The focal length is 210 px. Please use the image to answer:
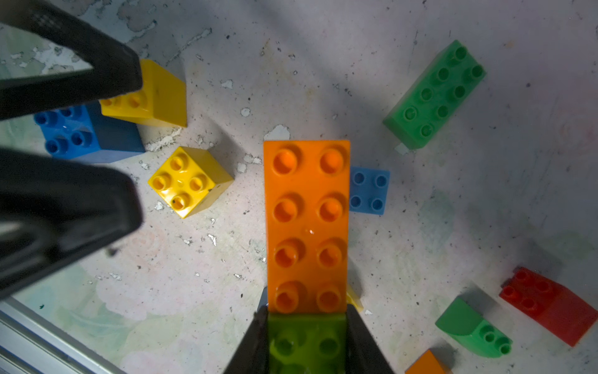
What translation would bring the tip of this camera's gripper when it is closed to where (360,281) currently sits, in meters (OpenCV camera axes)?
(0.051, 0.022, 0.091)

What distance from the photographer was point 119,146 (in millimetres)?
148

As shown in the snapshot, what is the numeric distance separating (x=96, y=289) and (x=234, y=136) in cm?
17.8

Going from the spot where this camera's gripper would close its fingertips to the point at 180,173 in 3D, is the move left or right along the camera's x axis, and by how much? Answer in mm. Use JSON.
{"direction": "left", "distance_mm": 79}

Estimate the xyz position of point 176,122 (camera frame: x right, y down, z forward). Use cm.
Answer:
(-9.3, -4.9, 15.5)

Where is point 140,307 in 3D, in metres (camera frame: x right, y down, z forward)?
(-0.146, 0.095, 0.190)

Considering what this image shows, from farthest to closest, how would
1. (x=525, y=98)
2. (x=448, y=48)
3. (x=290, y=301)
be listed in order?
(x=525, y=98) > (x=448, y=48) > (x=290, y=301)

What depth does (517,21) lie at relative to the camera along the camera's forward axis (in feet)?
0.532

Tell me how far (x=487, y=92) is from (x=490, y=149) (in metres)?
0.042

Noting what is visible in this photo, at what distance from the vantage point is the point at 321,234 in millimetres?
74

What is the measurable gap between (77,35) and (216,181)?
8.3 centimetres

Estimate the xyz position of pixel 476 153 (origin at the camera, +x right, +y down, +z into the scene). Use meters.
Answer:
(0.144, -0.031, 0.174)

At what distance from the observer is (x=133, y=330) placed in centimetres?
19.3

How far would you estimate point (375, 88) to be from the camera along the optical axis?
16.7cm

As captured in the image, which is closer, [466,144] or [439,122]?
[439,122]

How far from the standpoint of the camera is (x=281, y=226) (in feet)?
0.242

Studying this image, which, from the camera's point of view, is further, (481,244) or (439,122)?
(481,244)

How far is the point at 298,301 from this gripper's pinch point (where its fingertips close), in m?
0.023

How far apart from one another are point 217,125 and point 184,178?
5.4cm

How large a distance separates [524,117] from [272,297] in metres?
0.232

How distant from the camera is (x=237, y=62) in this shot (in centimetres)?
16.4

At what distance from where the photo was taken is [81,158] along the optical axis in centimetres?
14.0

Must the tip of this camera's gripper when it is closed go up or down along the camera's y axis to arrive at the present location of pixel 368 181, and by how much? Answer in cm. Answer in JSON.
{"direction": "up", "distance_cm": 5.9}

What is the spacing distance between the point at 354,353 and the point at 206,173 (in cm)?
12.2

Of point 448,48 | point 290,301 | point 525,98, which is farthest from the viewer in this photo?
point 525,98

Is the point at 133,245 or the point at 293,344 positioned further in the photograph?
the point at 133,245

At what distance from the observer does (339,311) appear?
0.079 m
